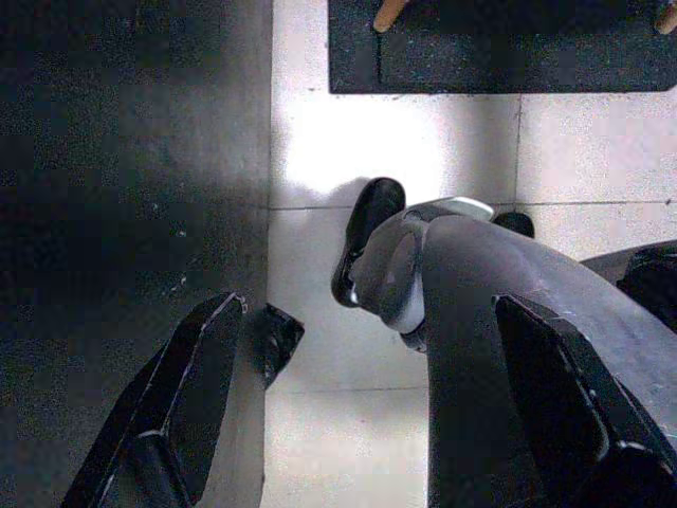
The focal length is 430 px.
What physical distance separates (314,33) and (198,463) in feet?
2.051

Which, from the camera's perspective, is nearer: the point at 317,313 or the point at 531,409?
the point at 531,409

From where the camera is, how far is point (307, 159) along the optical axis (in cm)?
63.6

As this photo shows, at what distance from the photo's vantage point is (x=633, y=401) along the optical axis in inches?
2.88

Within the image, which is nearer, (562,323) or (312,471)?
(562,323)

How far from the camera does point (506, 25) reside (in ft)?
1.947

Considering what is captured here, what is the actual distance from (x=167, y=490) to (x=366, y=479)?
0.782 meters

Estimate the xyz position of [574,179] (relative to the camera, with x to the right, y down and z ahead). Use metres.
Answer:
(0.357, -0.112, 0.659)

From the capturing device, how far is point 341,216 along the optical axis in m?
0.664

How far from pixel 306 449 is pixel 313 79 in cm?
59.9

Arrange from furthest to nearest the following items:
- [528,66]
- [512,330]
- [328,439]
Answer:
[328,439] → [528,66] → [512,330]

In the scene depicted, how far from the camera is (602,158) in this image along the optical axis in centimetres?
65.3

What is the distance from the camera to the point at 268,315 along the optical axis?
678mm

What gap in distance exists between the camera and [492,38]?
596 mm

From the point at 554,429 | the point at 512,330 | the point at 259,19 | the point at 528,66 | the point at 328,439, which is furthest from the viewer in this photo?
the point at 328,439

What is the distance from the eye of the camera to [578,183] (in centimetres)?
66.0

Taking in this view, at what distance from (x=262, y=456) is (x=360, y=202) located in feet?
1.506

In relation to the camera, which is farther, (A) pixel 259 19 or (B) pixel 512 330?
(A) pixel 259 19

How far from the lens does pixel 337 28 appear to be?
0.593 metres

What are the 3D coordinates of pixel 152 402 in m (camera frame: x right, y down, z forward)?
(-0.032, 0.025, 0.072)

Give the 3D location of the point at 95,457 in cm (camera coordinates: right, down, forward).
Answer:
(-3.6, 3.0, 6.3)

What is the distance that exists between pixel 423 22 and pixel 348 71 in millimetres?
119

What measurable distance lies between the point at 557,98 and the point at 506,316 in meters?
0.640
